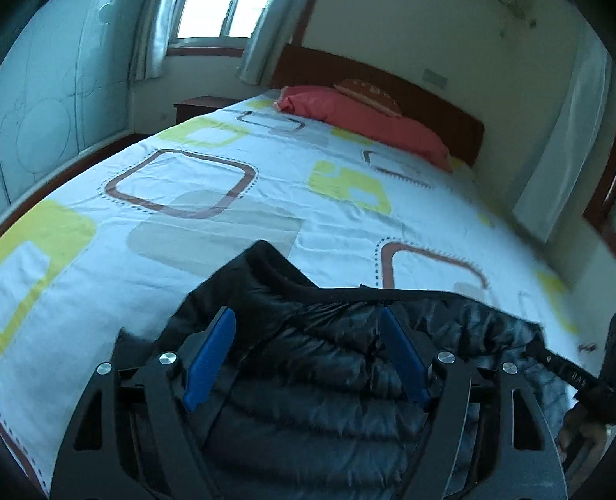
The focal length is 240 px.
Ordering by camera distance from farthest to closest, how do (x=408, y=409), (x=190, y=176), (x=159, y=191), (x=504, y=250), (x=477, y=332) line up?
(x=504, y=250) → (x=190, y=176) → (x=159, y=191) → (x=477, y=332) → (x=408, y=409)

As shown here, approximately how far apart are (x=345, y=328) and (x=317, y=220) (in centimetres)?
19.1

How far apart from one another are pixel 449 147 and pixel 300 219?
1.517 metres

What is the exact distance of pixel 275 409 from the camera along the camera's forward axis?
13.4 cm

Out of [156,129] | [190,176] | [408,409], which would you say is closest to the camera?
[408,409]

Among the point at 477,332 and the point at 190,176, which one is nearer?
the point at 477,332

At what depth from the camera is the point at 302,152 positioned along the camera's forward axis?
576 mm

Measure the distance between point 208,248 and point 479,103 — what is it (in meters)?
1.903

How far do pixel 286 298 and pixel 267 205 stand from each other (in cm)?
18.2

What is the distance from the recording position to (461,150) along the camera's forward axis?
1307mm

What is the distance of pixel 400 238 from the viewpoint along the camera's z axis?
0.384 m

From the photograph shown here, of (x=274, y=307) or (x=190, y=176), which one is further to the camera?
(x=190, y=176)

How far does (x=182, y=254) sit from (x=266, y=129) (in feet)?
1.857

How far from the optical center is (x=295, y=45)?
3.622ft

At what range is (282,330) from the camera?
0.602 ft

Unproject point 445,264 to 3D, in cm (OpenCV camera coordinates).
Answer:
(24.0, 2.5, 36.9)

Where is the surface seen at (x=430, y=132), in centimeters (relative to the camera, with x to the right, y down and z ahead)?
(62.9, -60.5, 101.0)

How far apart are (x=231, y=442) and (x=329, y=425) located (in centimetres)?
6.7

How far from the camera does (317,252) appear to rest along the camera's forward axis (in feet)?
0.984

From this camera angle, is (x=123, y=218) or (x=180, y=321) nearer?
(x=180, y=321)

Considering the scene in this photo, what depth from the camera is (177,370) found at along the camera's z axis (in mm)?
65

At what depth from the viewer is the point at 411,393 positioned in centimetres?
6.8

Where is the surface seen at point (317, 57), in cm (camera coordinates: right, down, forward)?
(6.0, -119.8, 113.4)
